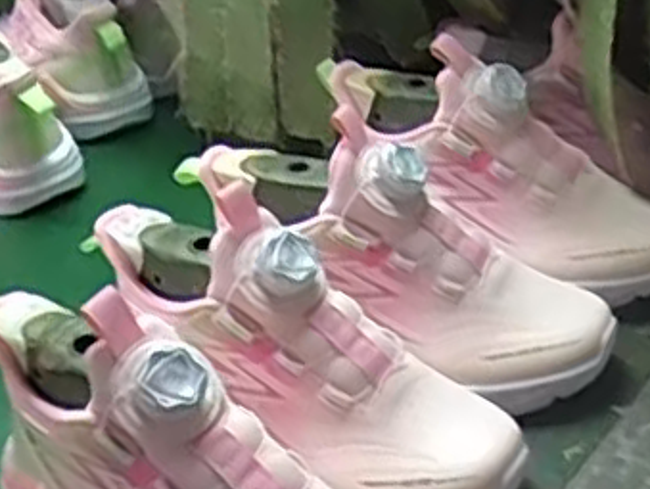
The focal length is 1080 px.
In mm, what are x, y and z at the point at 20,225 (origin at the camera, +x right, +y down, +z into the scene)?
(-203, -13, 739)

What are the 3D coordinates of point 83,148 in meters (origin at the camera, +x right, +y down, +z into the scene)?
(-0.175, -0.070, 0.801)

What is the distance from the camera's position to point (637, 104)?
646 mm

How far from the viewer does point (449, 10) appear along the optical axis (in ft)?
2.30

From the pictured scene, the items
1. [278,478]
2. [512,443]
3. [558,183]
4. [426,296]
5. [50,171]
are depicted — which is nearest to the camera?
[278,478]

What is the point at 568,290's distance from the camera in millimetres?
565

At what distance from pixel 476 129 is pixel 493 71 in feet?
0.11

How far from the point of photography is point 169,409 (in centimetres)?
42.6

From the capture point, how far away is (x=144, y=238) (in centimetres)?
53.7

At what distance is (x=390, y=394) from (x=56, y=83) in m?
0.43

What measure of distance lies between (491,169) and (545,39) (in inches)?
4.50

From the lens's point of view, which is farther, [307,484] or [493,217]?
[493,217]

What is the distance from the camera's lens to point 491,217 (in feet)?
2.05

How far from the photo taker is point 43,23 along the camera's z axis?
830 millimetres

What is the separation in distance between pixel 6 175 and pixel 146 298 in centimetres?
25.4

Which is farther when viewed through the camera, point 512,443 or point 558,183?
point 558,183

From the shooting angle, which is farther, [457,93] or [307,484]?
[457,93]

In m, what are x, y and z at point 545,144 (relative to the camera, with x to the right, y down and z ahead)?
(0.126, -0.057, 0.612)

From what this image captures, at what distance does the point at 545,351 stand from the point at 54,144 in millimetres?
380

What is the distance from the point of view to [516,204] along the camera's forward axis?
61.5cm

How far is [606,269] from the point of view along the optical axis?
60.5cm

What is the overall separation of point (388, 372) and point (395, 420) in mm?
23

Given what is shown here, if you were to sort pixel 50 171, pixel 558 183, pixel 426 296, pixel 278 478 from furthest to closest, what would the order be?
pixel 50 171, pixel 558 183, pixel 426 296, pixel 278 478
